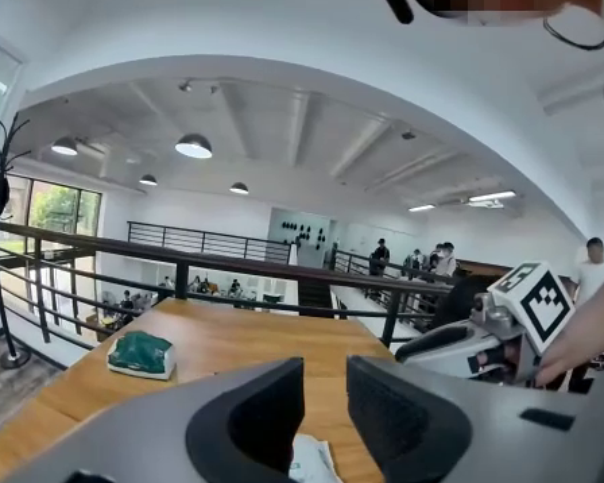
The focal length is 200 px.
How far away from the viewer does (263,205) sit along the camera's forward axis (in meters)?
6.47

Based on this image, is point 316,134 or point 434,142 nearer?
point 434,142

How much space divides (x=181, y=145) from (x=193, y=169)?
3889mm

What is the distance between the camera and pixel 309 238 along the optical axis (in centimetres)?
683.1

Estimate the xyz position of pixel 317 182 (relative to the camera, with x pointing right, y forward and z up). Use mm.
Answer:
(473, 6374, 1876)

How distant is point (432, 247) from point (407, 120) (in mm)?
6159

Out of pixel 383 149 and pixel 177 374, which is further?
pixel 383 149

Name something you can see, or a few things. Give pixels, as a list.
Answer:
- pack (314, 466)

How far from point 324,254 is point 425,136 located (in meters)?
4.66

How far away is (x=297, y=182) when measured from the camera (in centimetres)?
625.4

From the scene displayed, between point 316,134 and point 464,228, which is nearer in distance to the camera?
point 316,134

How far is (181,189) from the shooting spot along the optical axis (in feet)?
19.58

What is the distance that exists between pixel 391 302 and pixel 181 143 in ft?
9.84

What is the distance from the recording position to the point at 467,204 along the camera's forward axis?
455.7cm

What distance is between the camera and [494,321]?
0.14 metres

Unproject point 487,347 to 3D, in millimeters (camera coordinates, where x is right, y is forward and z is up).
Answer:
(171, 127, -95)

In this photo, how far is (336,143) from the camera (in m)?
4.59

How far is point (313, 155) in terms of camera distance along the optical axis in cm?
535.5
